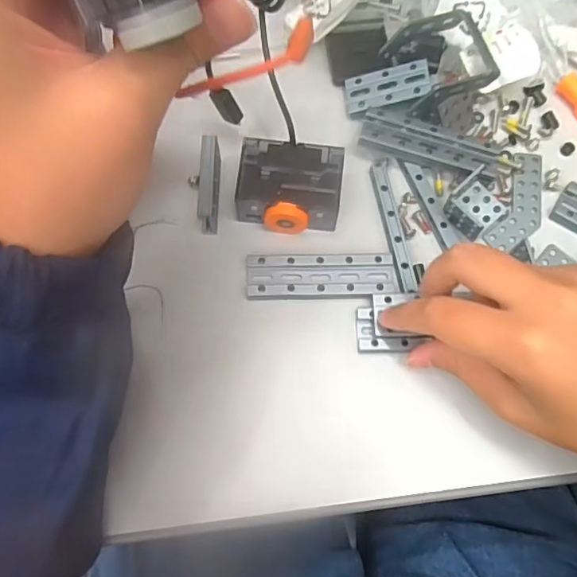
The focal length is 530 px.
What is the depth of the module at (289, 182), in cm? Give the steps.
Opposite edges: (237, 178), (341, 190)
Actual size ≈ 5.8 cm
Apparent size = √((341 - 237)² + (190 - 178)²) = 105 px
Depth = focal length × actual size / apparent size = 530 × 5.8 / 105 = 29.3 cm
